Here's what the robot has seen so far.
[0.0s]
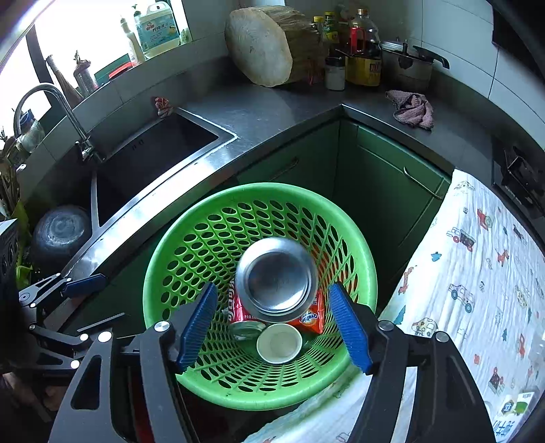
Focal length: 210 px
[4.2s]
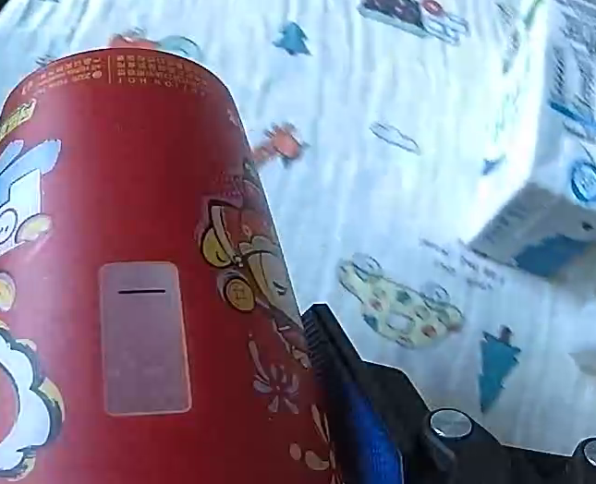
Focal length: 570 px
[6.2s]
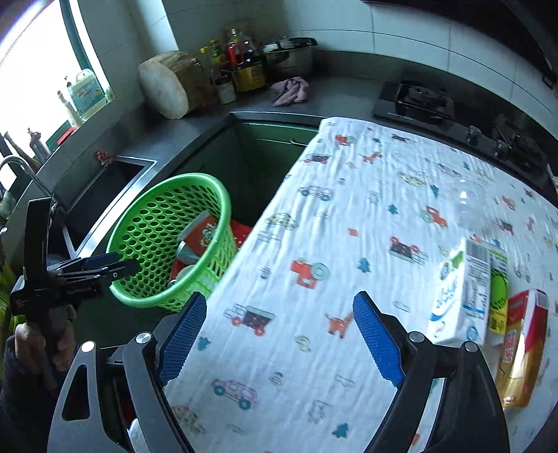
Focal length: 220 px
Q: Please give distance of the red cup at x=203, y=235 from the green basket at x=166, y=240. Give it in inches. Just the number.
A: 5.8
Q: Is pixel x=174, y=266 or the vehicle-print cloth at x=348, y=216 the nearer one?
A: vehicle-print cloth at x=348, y=216
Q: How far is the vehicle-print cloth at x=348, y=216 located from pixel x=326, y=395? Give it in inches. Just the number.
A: 8.8
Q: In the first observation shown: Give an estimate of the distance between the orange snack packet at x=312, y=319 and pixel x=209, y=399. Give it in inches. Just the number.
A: 9.1
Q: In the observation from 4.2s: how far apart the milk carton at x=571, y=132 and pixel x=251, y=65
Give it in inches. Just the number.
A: 5.6
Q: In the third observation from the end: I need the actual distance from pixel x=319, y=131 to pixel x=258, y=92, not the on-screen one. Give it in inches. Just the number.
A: 9.8
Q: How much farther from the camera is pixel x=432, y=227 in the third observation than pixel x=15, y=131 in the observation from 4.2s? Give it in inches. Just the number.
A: 6.1
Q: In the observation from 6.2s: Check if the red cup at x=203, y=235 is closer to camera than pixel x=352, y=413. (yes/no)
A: no
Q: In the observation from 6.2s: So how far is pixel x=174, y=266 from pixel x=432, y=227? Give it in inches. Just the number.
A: 19.8
